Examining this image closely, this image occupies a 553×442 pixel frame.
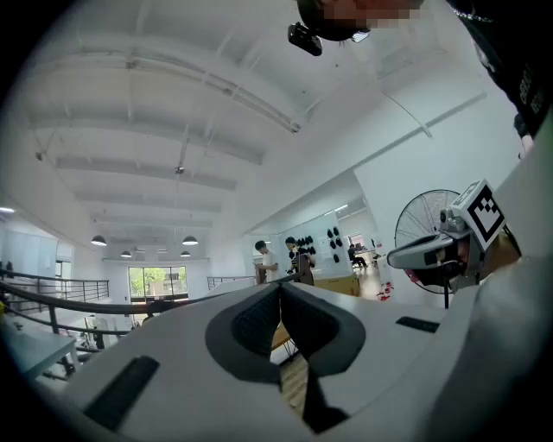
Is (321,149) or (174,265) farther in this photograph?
(174,265)

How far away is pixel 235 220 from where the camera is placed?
3835mm

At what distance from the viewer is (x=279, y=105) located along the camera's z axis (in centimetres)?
165.9

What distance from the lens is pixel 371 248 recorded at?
5.689 m

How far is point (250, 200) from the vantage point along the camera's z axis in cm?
323.6

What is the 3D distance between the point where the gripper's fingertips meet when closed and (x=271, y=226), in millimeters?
4913

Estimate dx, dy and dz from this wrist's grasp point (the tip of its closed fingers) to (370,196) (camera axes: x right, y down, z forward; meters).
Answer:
(1.089, -0.332, 1.248)

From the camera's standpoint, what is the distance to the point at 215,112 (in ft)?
5.631

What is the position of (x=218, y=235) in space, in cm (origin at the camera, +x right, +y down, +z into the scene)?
(-243.6, 63.4, 499.3)

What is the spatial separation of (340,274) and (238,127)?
4193 millimetres

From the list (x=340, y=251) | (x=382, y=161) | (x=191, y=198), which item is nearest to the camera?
(x=382, y=161)

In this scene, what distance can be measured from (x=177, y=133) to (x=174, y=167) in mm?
1149

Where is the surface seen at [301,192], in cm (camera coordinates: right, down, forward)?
(38.1, -44.5, 204.8)

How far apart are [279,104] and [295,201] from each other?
1611mm

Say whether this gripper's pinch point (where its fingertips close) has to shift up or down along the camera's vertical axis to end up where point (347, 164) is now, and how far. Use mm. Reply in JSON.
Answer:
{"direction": "up", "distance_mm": 771}

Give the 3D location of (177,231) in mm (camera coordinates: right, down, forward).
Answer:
(-4706, 569, 5204)

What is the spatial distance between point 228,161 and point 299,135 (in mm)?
1821

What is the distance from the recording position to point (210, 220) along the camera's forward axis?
18.363ft

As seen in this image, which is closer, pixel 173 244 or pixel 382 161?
pixel 382 161

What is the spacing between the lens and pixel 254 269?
13.064 feet

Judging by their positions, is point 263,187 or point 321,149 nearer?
point 321,149

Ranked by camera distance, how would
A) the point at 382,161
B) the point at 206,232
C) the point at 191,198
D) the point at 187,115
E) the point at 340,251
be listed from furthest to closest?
1. the point at 206,232
2. the point at 191,198
3. the point at 340,251
4. the point at 187,115
5. the point at 382,161

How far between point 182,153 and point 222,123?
91.2 cm

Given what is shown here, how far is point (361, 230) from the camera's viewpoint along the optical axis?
6.136m

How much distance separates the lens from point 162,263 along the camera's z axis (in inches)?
174.87

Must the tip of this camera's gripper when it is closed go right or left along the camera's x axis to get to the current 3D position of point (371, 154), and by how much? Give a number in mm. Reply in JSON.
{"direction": "right", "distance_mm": 1105}

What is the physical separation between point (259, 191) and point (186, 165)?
1.972m
